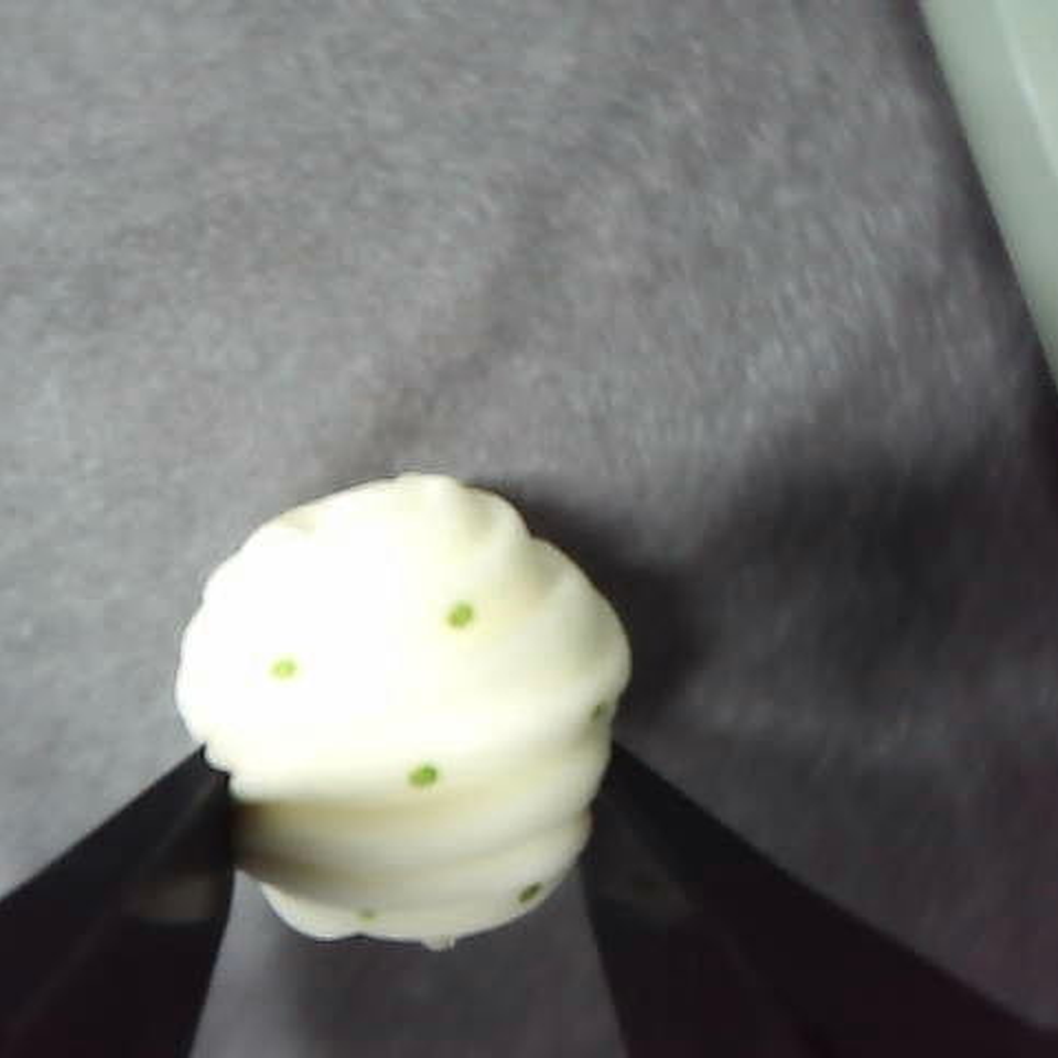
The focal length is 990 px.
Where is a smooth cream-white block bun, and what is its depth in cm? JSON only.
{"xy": [402, 671], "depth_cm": 9.6}
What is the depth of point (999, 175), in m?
0.096
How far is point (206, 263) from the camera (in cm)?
13.5
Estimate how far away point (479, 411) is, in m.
0.133
